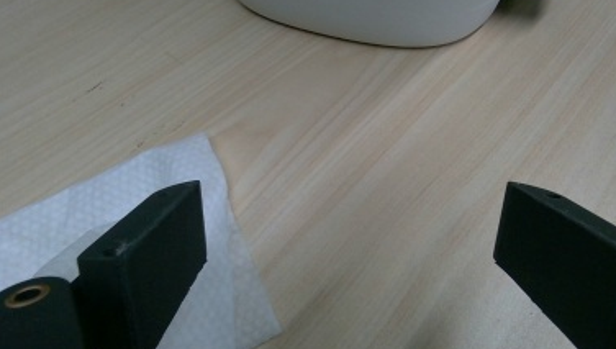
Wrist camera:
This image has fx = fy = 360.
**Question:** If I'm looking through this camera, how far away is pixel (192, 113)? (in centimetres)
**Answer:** Pixel (192, 113) sits 19.0 centimetres from the camera.

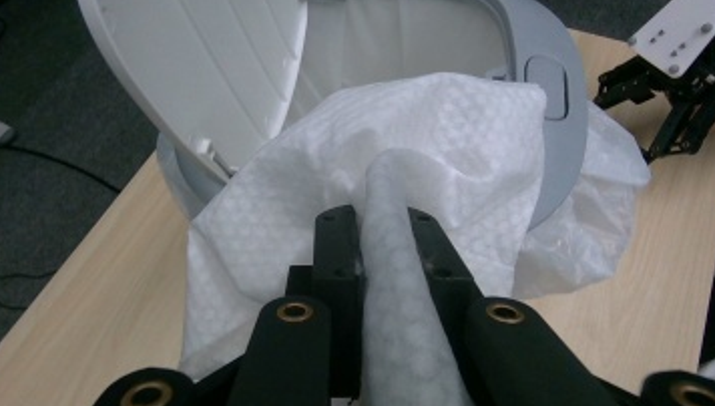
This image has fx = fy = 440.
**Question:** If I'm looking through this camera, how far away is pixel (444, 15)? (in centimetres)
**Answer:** Pixel (444, 15) sits 28.5 centimetres from the camera.

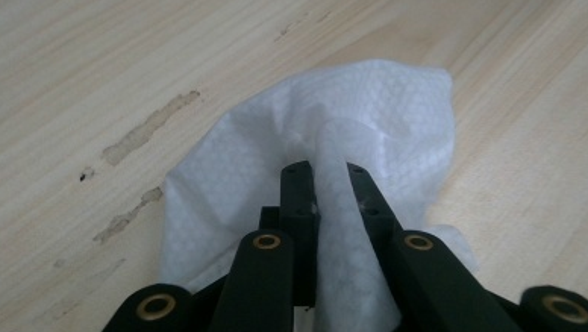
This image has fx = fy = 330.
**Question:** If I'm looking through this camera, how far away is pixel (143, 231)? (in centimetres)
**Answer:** Pixel (143, 231) sits 12.0 centimetres from the camera.

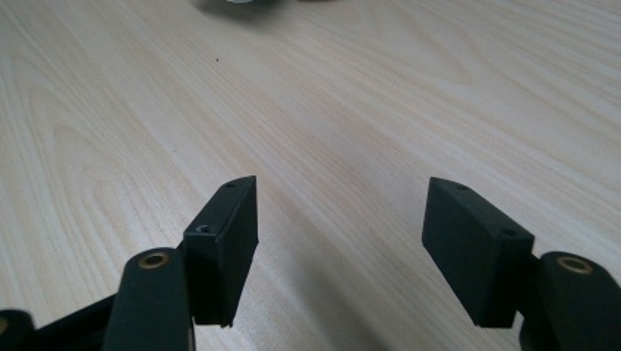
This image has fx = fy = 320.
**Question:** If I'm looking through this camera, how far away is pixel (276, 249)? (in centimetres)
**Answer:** Pixel (276, 249) sits 13.0 centimetres from the camera.

